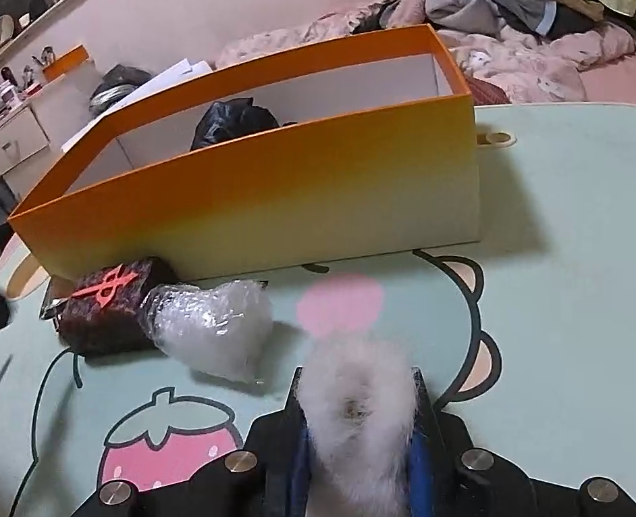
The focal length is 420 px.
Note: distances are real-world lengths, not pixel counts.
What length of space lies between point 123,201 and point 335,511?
145mm

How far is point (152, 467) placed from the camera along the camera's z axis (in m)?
0.13

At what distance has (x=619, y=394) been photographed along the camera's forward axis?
100 millimetres

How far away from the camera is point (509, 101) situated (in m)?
0.40

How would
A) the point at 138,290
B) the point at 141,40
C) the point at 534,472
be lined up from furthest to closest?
1. the point at 141,40
2. the point at 138,290
3. the point at 534,472

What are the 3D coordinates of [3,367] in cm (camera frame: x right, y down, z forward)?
(-20.4, 6.6, 20.3)

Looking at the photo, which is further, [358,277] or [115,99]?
[115,99]

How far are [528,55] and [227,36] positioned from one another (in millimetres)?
1132

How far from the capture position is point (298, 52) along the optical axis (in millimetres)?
234

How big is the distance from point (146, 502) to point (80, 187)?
0.790 feet

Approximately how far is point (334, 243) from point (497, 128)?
14.0 centimetres

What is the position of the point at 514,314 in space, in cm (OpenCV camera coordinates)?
(7.0, 2.0, 13.5)

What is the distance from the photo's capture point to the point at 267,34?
1142 millimetres

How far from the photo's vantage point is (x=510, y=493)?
6.0 cm

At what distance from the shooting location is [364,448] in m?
0.08

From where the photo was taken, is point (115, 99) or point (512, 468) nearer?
point (512, 468)

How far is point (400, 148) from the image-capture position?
138mm
